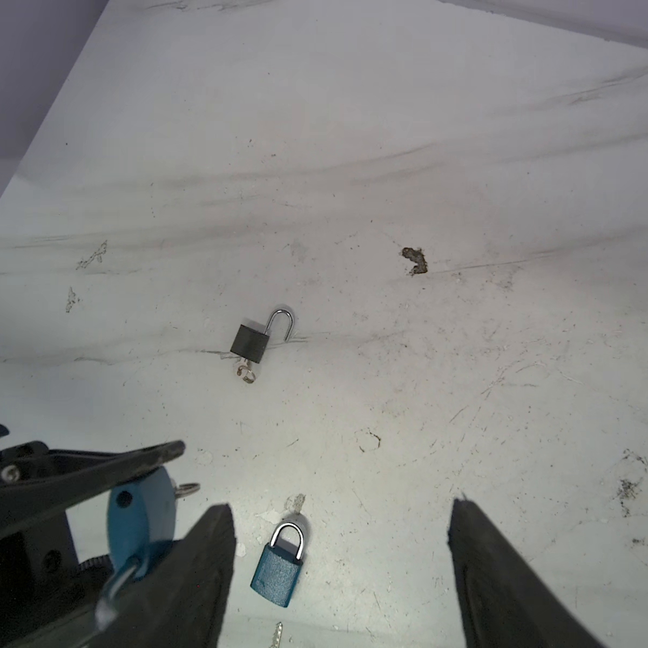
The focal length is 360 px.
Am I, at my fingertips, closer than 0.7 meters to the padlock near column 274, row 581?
yes
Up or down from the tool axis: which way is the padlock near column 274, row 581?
down
